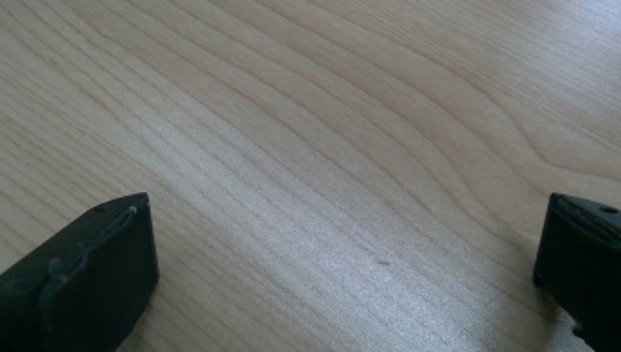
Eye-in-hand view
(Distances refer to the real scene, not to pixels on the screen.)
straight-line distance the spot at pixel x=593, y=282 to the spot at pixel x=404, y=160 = 55mm.
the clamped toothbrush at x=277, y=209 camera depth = Not visible.
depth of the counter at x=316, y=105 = 122mm.
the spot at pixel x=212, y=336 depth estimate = 92mm.
